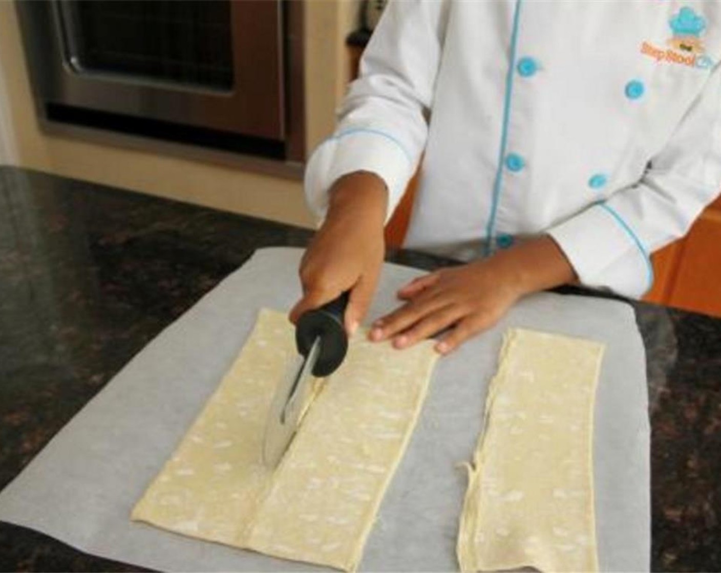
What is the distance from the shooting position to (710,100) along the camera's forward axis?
0.65 m

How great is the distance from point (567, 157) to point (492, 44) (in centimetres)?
12

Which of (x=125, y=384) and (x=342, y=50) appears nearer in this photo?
(x=125, y=384)

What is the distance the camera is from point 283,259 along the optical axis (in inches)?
27.1

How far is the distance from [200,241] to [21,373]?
0.22 m

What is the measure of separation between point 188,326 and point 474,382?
229 mm

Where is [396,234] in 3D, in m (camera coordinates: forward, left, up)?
(1.16, -0.06, 0.08)

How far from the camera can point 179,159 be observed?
5.01 feet

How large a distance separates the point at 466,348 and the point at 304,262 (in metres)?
0.15

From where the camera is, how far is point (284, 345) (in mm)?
587

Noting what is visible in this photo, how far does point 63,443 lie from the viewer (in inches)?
19.0

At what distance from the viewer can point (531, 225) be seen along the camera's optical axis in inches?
28.8

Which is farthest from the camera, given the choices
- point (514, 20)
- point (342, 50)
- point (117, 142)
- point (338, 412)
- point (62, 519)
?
point (117, 142)

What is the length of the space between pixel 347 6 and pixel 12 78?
758 millimetres

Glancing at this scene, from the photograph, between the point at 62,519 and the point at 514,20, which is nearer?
the point at 62,519

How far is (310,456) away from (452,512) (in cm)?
10

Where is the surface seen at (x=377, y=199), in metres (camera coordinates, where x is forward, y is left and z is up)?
(0.61, -0.01, 0.07)

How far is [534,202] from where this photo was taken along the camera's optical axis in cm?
72

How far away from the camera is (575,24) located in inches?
25.3

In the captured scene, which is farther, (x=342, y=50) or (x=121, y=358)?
(x=342, y=50)

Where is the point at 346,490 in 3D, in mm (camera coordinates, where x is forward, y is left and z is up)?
(461, 9, -126)

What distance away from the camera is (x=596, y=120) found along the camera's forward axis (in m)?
0.68

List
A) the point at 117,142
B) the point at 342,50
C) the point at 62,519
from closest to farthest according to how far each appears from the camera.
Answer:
the point at 62,519 < the point at 342,50 < the point at 117,142
